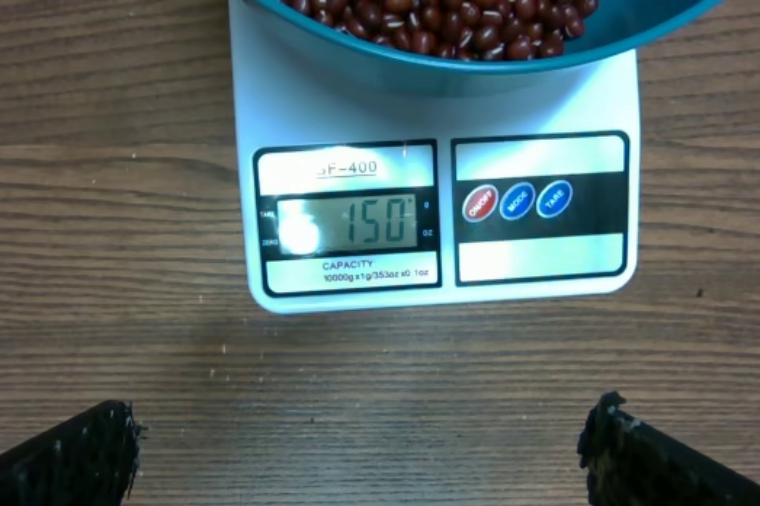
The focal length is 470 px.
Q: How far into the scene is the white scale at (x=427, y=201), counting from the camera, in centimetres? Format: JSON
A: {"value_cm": 17.8}
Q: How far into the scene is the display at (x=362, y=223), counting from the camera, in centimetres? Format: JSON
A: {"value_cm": 17.9}
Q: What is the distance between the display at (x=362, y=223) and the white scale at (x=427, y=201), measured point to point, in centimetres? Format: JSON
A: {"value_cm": 2.6}
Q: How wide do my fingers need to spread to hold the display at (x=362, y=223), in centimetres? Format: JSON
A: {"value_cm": 2.0}
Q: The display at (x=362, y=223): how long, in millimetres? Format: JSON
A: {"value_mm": 51}
